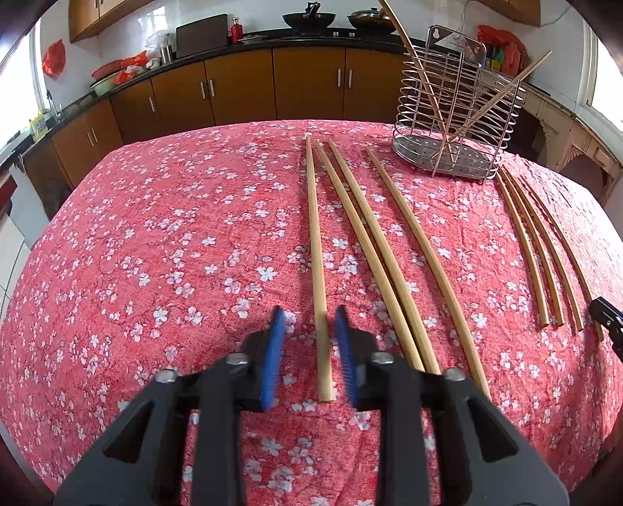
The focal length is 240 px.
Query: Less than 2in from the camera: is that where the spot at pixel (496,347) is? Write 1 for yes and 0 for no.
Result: 0
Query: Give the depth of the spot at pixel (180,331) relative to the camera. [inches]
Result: About 4.8in
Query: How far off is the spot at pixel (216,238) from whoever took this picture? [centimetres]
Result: About 16.8cm
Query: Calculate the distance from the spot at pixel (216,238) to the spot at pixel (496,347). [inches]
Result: About 8.2in
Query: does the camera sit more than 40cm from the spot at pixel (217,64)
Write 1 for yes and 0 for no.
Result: 1
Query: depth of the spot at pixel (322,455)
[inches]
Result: About 3.2in
